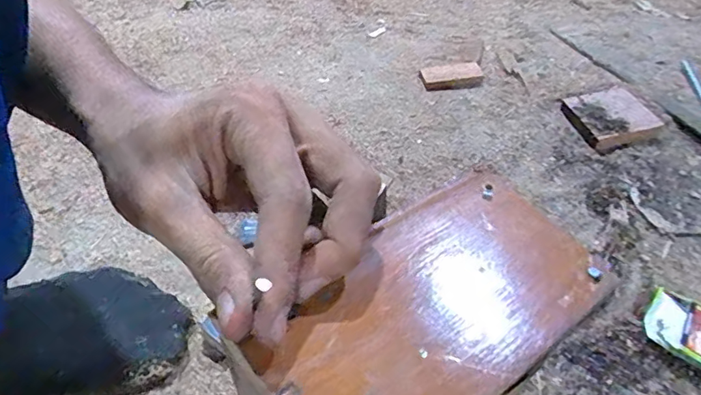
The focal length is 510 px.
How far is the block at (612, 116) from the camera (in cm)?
56.5
